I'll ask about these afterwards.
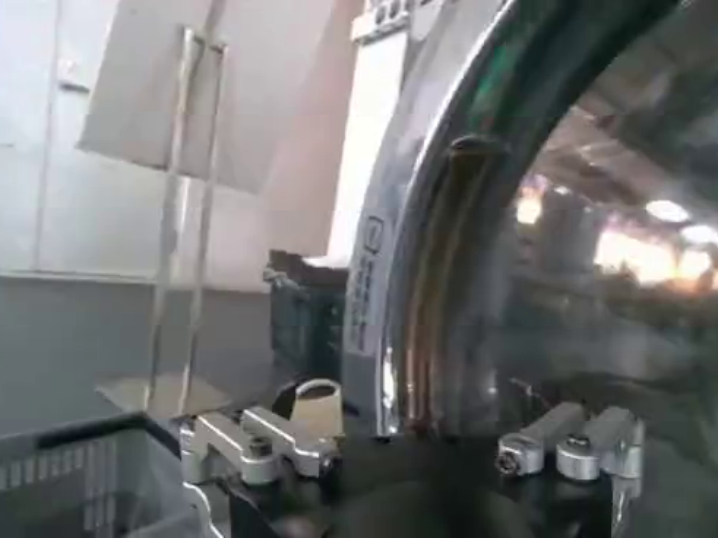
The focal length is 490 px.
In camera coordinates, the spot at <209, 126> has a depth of 132cm.
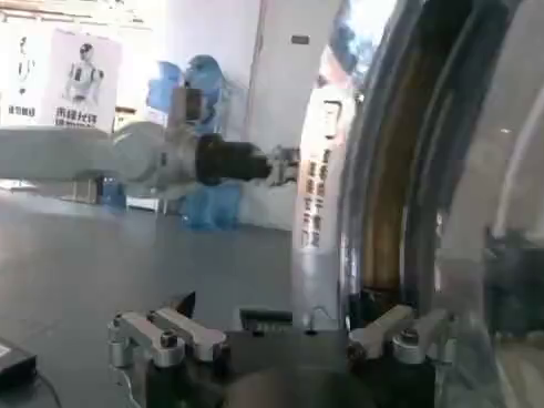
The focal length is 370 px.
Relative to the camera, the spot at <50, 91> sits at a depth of 187cm.
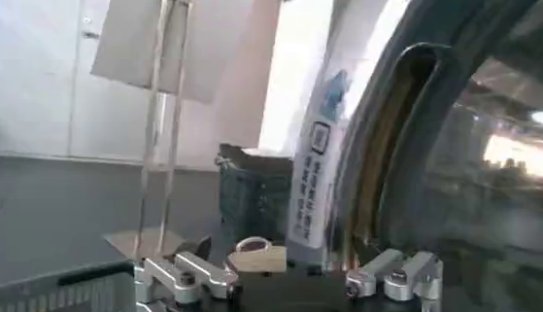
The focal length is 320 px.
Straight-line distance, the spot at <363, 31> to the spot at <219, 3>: 119cm.
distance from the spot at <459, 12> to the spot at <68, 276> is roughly 72cm
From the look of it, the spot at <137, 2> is 111cm from the camera.
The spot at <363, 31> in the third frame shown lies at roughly 21cm from the camera.
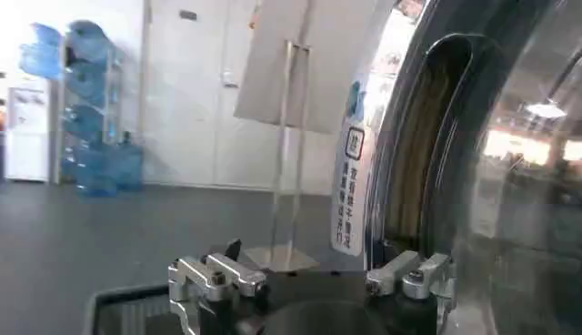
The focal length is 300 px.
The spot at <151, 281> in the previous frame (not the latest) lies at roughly 14cm from the camera.
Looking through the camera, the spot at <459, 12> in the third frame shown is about 19cm away.
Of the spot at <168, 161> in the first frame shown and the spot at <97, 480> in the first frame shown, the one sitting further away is the spot at <168, 161> in the first frame shown.
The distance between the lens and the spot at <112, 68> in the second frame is 197cm.
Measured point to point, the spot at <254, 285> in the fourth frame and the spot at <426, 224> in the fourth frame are 19cm apart.
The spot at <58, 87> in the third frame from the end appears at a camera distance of 188cm.
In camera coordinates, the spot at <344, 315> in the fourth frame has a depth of 12cm.
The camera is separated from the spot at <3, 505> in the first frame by 63cm.
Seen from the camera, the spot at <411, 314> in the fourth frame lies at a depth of 13cm.
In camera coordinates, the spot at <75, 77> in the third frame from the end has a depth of 190cm.
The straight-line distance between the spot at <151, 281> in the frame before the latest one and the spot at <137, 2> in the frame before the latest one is 120cm.
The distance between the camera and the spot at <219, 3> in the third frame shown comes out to 125cm.
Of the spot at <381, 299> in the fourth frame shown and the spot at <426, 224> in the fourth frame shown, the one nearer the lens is the spot at <381, 299> in the fourth frame shown.
